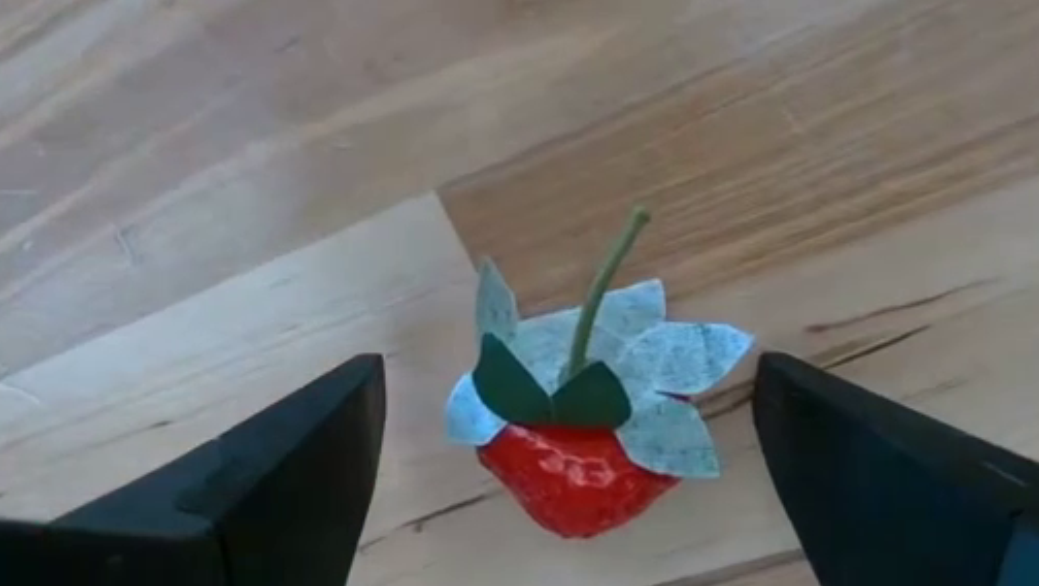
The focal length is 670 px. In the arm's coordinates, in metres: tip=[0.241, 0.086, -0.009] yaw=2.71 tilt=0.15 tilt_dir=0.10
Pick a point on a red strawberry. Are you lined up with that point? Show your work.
Red strawberry: pixel (563, 467)
Where the gripper would land: (569, 380)
Error right in the image ≈ 0.000 m
Error up in the image ≈ -0.001 m
Image right, in the arm's axes = (cos(yaw), sin(yaw)) = (cos(2.71), sin(2.71)) = (-0.908, 0.418)
Image up, in the arm's axes = (-sin(yaw), cos(yaw)) = (-0.418, -0.908)
Move = error right × image right + error up × image up = 0.000 × (-0.908, 0.418) + (-0.001) × (-0.418, -0.908) = (0.000, 0.001) m
Goal = tip + move = (0.241, 0.086) + (0.000, 0.001) = (0.241, 0.087) m
Length of the move = √(0.000² + 0.001²) = 0.001 m
Lined up (within 0.02 m)? 0.001 < 0.02, so yes
